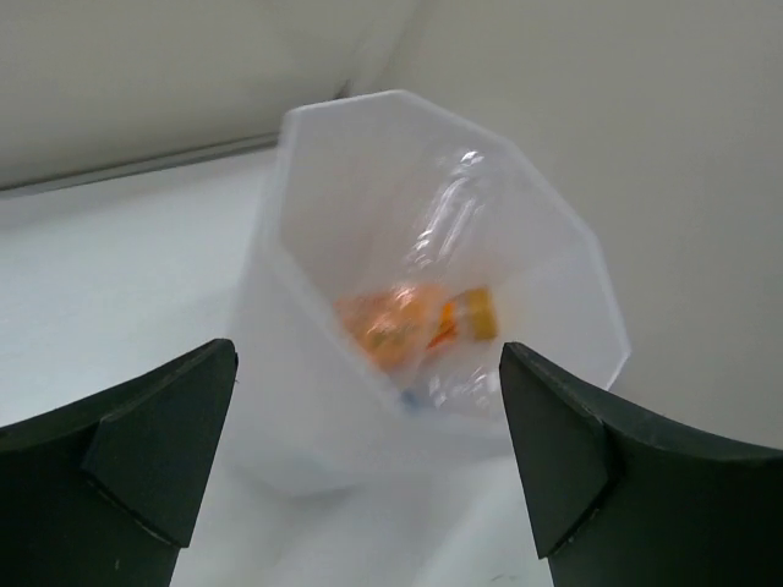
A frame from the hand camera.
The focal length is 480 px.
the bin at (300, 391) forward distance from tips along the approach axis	0.047 m
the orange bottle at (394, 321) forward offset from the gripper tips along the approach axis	0.127 m
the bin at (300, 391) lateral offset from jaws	left by 0.041 m
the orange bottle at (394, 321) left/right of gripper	right
